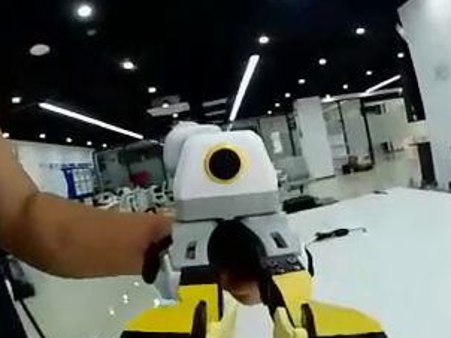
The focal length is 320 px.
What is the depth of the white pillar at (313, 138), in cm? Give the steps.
Real size ≈ 136.2 cm
Edge pixels: (306, 99), (321, 177)
Size in pixels = √((321 - 306)² + (177 - 99)²) = 79 px
Distance from the camera = focal length × real size / size in pixels = 320 × 136.2 / 79 = 551.7 cm
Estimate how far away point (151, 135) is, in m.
5.495
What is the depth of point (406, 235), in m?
1.023
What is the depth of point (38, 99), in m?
4.142
